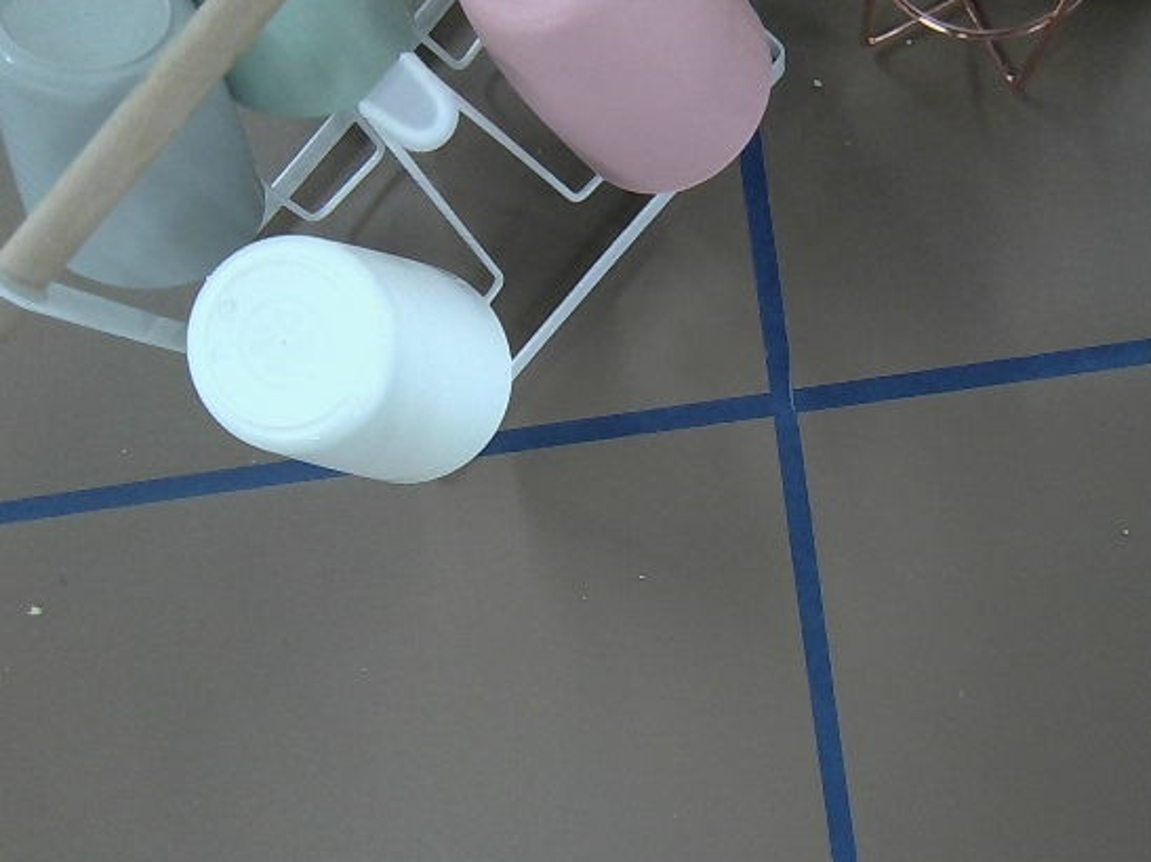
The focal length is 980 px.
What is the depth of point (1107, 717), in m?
0.385
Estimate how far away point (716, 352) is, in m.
0.403
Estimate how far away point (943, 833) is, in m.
0.392
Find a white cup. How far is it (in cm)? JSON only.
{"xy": [344, 356], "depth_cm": 25.1}
